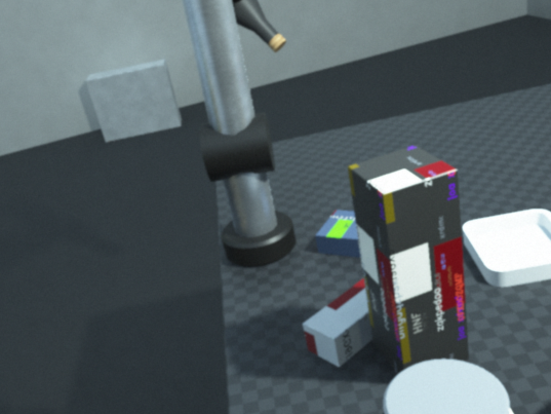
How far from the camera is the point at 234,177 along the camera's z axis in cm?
80.8

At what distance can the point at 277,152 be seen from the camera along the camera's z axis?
118.0 centimetres

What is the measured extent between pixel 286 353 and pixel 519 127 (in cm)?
63.1

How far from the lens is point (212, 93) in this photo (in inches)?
30.34

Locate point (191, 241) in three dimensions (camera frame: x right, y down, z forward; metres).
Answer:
(-0.318, 0.132, 2.468)

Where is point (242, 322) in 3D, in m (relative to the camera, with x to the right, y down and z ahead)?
(-0.038, 0.132, 0.745)

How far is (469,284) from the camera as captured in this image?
0.729 m

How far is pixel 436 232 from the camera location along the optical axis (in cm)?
55.1

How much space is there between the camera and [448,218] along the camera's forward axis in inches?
21.64

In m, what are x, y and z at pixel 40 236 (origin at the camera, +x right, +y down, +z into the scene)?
(-0.991, 0.126, 2.756)

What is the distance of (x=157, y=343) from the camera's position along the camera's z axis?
194.2cm

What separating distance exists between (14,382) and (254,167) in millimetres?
1443

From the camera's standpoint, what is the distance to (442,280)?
0.574 metres

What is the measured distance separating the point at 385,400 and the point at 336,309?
26.8cm

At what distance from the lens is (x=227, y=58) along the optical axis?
75.5 cm

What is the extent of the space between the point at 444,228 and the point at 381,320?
0.396 ft

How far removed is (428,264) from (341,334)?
12.6 cm
